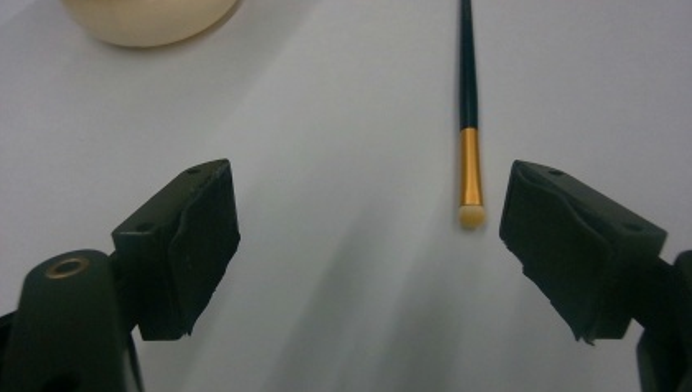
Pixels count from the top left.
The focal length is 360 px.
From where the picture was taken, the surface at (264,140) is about 166 millimetres away.
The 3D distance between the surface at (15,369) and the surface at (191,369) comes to 86 millimetres.
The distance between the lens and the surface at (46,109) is 184 millimetres.
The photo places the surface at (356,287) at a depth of 134 millimetres.
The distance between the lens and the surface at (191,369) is 124 millimetres.
